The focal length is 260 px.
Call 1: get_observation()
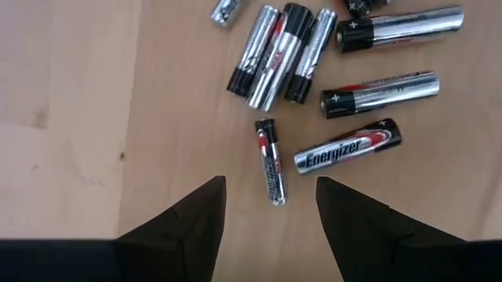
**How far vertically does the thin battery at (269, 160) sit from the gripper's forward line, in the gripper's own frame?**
Up: 5 millimetres

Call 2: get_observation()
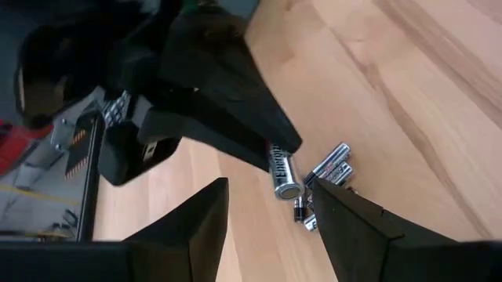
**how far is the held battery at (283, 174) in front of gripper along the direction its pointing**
12 millimetres

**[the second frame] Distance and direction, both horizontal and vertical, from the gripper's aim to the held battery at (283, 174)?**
Right: 4 millimetres, up: 1 millimetre

